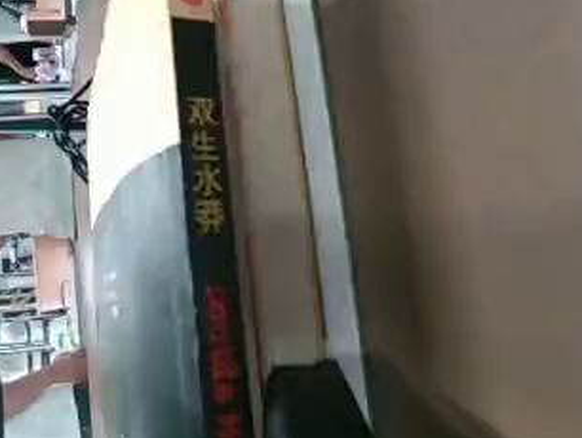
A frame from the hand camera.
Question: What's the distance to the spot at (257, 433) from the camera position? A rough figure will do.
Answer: The camera is 151 mm from the spot at (257, 433).

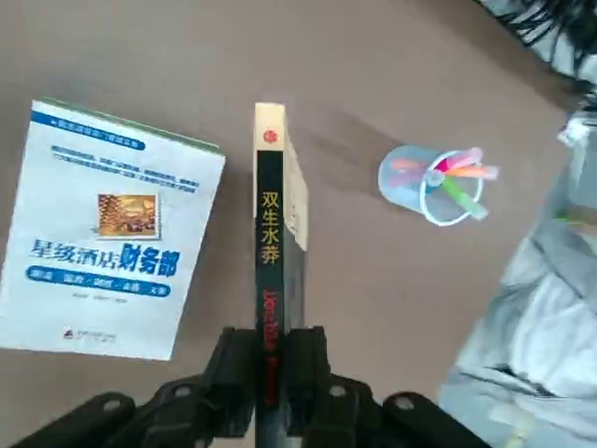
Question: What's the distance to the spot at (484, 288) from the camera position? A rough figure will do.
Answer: The camera is 670 mm from the spot at (484, 288).

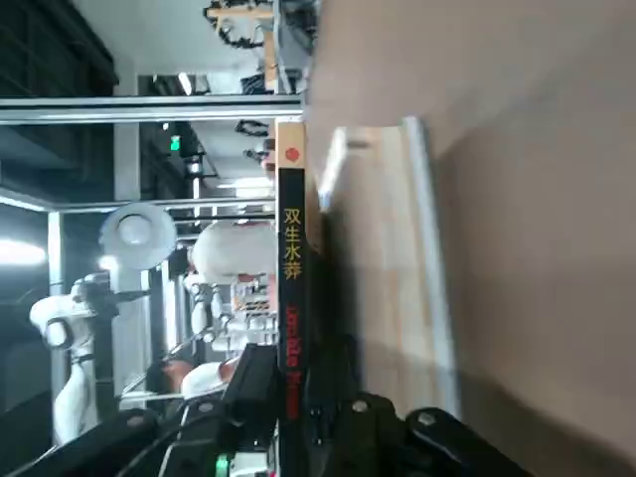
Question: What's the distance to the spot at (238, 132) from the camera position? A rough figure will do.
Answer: The camera is 4955 mm from the spot at (238, 132).

